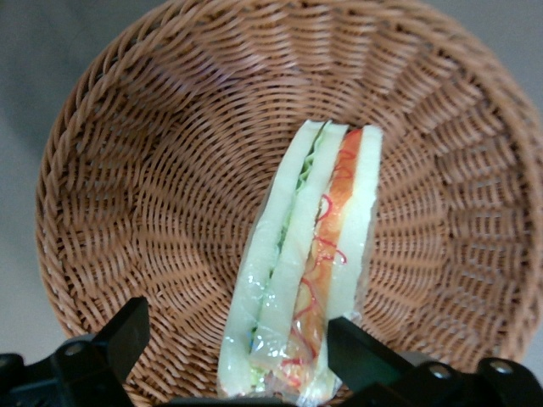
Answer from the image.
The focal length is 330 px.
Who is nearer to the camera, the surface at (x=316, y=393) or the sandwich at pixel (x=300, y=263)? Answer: The surface at (x=316, y=393).
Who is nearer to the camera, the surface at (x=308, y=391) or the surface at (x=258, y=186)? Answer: The surface at (x=308, y=391).
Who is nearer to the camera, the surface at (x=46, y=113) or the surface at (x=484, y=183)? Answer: The surface at (x=484, y=183).
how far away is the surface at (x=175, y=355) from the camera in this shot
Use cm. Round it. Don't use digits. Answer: Twenty-four centimetres.
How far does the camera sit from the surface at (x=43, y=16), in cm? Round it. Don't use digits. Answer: Twenty-two centimetres.
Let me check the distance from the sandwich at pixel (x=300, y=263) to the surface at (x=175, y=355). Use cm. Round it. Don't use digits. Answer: Fifteen centimetres.
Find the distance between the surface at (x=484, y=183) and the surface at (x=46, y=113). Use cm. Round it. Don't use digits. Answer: Twenty-nine centimetres.
